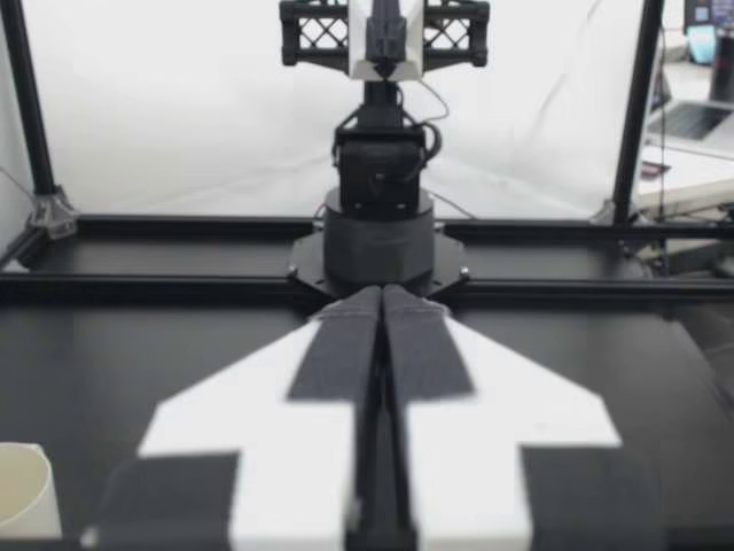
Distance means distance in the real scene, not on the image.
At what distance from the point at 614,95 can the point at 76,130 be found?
0.626 meters

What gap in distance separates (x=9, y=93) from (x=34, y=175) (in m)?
0.095

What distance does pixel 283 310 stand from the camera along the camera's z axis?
2.258 ft

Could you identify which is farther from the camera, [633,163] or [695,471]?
[633,163]

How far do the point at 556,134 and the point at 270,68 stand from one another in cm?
34.6

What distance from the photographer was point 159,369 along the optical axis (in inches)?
23.64

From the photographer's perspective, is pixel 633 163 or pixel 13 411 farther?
pixel 633 163

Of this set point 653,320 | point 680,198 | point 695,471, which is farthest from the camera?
point 680,198

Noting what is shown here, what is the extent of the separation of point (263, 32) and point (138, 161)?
8.46 inches

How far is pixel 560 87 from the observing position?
0.853m

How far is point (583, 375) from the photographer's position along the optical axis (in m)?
0.608

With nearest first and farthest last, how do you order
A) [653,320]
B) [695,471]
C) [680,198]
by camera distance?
[695,471] → [653,320] → [680,198]

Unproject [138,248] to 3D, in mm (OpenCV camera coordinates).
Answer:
(-279, -25, 811)

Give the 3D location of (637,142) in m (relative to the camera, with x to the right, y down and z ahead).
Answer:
(0.292, -0.152, 0.865)

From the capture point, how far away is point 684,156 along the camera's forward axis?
1095 millimetres

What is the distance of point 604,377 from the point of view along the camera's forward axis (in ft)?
1.991

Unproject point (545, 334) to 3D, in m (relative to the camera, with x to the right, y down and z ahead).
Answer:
(0.141, 0.058, 0.666)

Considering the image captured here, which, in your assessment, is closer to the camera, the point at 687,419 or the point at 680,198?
the point at 687,419

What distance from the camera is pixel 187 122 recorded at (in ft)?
2.795

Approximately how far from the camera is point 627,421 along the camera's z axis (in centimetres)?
55.6

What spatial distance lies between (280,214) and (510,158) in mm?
291

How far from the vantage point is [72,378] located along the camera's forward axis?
0.589m

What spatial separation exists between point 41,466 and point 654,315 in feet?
1.751
